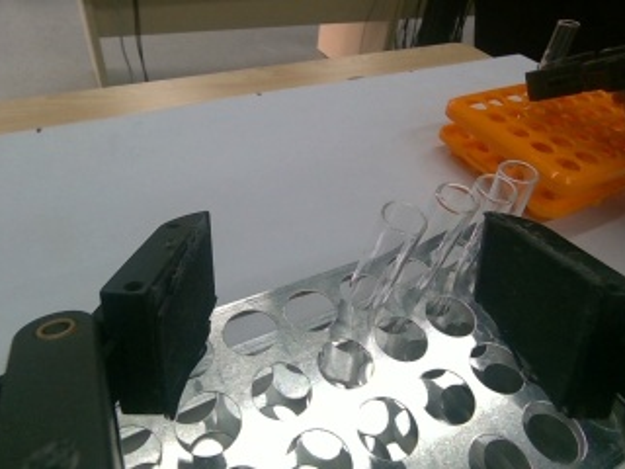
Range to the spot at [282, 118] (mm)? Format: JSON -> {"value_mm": 394}
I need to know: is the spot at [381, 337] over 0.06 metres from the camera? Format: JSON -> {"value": true}
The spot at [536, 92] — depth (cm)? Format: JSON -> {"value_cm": 33.0}
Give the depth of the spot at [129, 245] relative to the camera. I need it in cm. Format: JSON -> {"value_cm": 26.1}
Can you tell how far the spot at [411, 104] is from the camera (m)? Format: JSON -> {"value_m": 0.444}
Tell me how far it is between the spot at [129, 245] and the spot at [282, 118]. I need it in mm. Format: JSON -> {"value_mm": 196}
